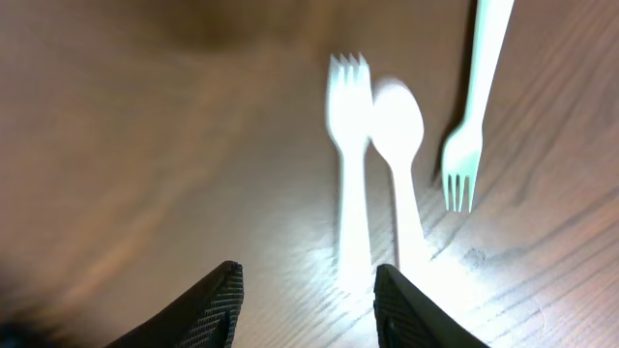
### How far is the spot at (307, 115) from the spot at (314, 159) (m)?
0.030 metres.

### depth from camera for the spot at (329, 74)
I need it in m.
0.197 metres.

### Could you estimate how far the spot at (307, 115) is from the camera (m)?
0.203 metres.

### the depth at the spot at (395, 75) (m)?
0.197 metres.

